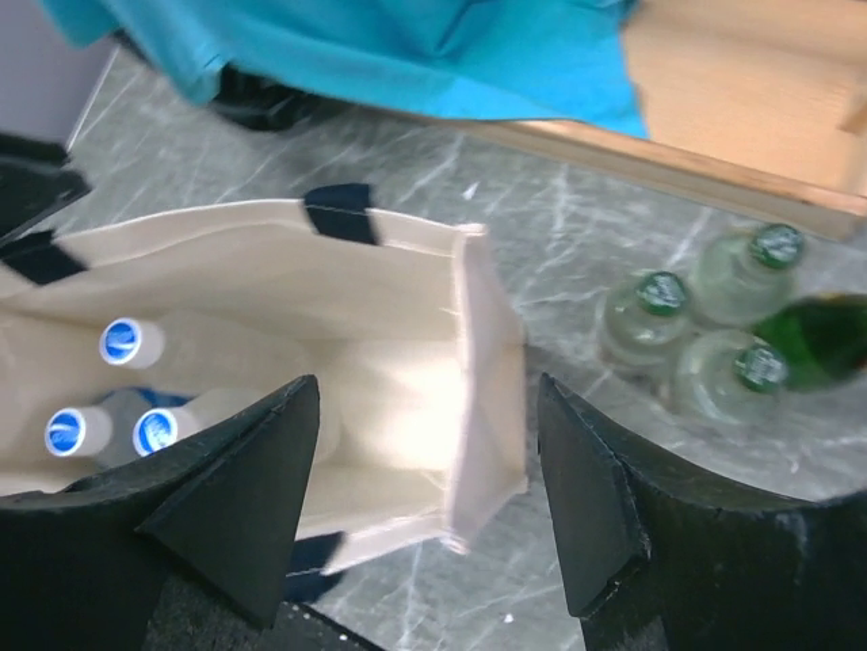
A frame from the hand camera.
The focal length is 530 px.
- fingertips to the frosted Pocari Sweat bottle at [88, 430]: 11.4 inches
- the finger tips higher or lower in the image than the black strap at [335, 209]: lower
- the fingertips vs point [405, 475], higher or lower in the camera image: higher
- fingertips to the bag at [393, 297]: 9.8 inches
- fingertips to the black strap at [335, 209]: 5.7 inches
